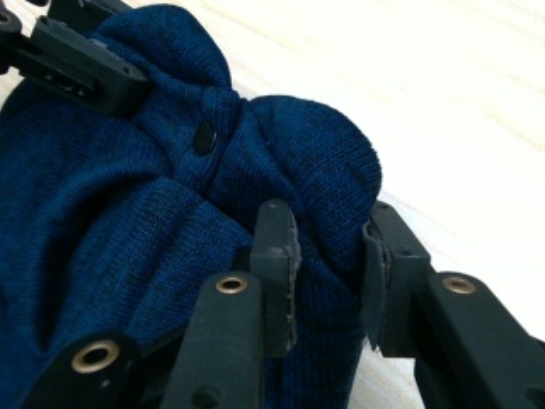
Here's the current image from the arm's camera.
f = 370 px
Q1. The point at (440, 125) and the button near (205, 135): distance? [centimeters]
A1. 14.9 cm

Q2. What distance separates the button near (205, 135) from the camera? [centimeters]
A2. 11.0 cm

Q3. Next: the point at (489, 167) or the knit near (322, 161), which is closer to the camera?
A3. The knit near (322, 161)

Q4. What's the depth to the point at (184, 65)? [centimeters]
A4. 11.5 cm

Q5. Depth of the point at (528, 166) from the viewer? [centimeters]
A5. 18.6 cm

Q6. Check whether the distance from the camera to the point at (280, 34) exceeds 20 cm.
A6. Yes

